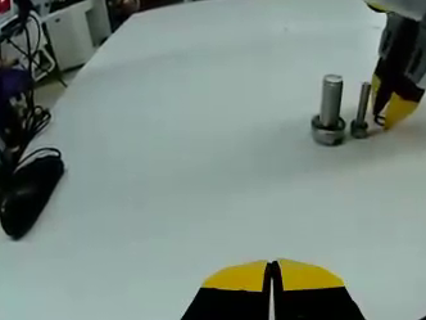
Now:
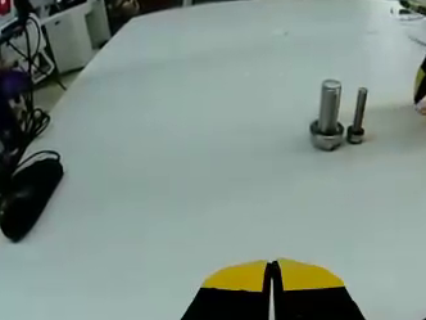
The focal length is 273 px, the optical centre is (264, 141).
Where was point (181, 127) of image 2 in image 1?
[181, 124]
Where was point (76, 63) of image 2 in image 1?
[77, 60]
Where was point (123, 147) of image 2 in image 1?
[124, 144]
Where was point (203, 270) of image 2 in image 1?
[203, 272]
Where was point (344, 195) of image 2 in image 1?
[345, 192]
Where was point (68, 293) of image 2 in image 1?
[69, 291]
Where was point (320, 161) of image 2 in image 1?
[321, 157]
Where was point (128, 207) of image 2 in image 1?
[129, 204]
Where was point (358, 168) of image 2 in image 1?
[359, 165]
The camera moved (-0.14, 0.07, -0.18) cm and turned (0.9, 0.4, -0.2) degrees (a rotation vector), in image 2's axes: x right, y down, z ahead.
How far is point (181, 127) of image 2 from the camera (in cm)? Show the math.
Match in image 1: (181, 124)
Lens distortion: small
With the camera's turn undone = (181, 124) rotated by (-0.9, -0.4, 0.2) degrees = (179, 128)
Disparity in x = 179 - 181 = -2 px, too small to triangulate
Estimated depth ≈ 31.9 cm
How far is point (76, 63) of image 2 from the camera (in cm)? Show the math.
Match in image 1: (77, 60)
Lens distortion: too large to triangulate
Estimated depth ≈ 280.4 cm
